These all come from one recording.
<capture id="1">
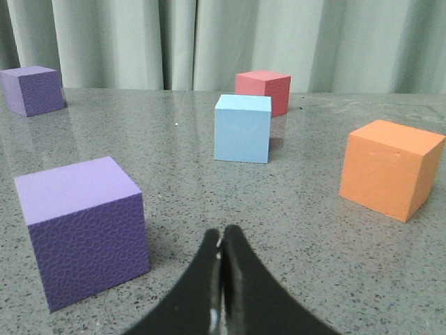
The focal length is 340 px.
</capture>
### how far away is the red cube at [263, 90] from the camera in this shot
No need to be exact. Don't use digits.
fifty centimetres

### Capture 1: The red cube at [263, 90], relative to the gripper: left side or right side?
right

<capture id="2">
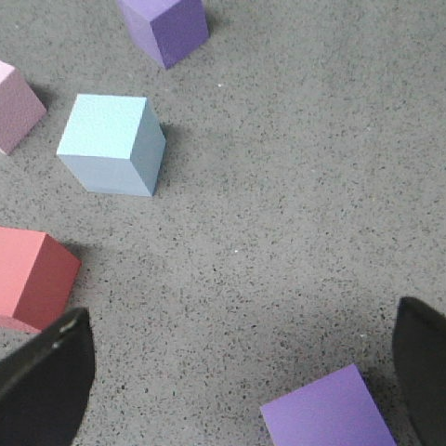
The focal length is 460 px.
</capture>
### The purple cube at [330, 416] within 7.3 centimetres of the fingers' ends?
no

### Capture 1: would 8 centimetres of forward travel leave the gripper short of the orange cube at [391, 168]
yes

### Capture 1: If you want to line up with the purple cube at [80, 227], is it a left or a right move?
left

